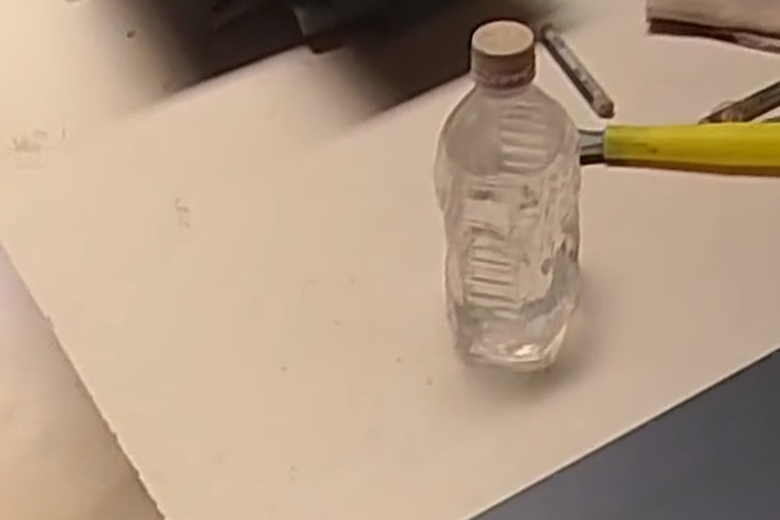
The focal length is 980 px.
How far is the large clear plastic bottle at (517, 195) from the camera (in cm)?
52.6
